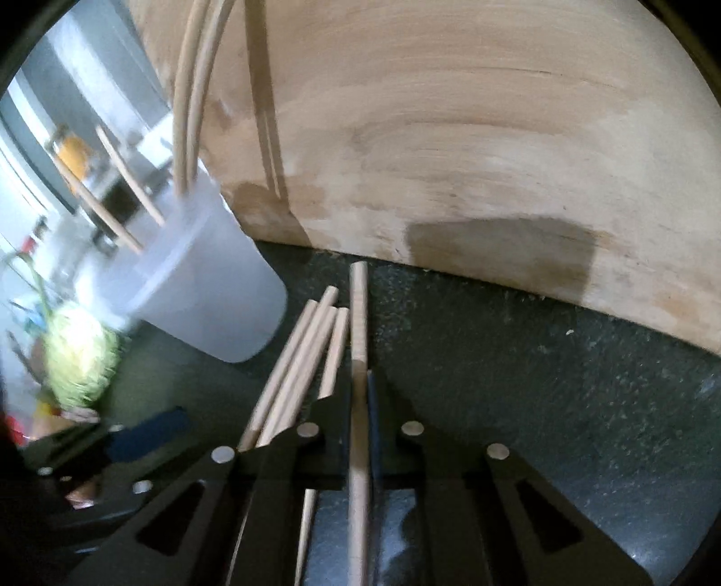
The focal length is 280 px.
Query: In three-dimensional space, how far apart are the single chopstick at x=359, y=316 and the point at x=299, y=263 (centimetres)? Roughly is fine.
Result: 8 centimetres
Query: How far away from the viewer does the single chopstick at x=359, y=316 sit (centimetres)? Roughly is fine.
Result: 15 centimetres
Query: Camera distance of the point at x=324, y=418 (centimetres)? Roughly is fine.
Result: 9 centimetres
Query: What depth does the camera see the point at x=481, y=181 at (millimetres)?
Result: 94 millimetres
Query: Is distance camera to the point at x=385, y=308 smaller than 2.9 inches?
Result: No
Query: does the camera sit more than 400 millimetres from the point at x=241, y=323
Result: No
